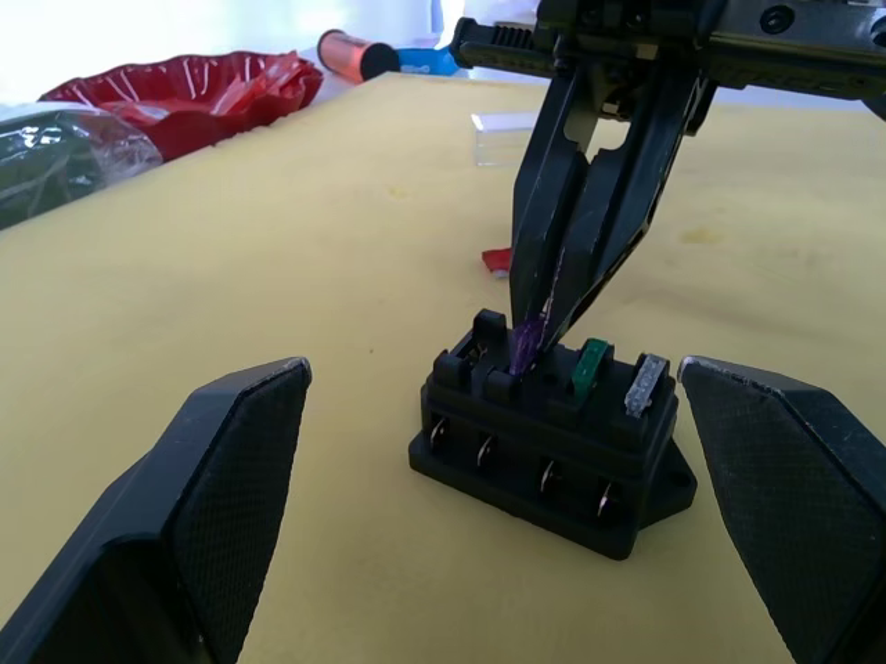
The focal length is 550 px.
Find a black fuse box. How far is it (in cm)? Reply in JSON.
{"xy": [546, 446], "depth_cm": 13.8}
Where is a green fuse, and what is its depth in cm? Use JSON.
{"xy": [595, 349], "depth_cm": 13.9}
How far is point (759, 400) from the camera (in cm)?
7.8
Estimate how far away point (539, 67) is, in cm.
16.3
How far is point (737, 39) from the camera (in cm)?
11.8
